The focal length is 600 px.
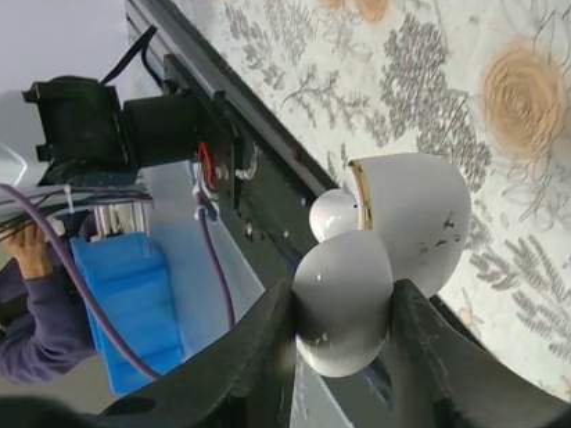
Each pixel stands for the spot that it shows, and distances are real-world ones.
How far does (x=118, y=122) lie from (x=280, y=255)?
0.188 m

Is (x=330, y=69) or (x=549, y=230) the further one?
(x=330, y=69)

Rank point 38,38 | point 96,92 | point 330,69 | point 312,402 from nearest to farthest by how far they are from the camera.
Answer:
point 330,69 → point 312,402 → point 96,92 → point 38,38

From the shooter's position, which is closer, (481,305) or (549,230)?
(549,230)

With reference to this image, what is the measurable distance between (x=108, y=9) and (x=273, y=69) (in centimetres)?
46.1

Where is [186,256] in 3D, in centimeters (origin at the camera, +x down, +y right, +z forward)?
(5.5, -12.4, 78.1)

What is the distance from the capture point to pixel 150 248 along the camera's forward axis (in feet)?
3.108

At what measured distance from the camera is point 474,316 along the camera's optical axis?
0.857 feet

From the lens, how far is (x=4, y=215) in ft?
2.943

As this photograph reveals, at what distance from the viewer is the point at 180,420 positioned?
0.067 metres

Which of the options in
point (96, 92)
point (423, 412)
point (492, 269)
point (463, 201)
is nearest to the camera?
point (423, 412)

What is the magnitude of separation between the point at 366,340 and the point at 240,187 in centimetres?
38.7

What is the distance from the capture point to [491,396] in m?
0.073

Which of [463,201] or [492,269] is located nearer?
[463,201]

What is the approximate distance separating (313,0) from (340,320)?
252mm

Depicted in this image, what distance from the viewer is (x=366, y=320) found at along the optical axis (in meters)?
0.127

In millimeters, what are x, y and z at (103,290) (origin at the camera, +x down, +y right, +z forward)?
(109, -256, 881)

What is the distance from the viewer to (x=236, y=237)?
1.800ft

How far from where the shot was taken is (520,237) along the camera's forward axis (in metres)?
0.223

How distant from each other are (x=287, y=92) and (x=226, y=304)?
0.315m

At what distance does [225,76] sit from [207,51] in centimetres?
4.9

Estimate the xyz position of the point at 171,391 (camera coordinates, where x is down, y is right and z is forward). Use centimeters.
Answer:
(2.3, -1.5, 8.0)

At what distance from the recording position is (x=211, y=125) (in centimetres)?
52.5
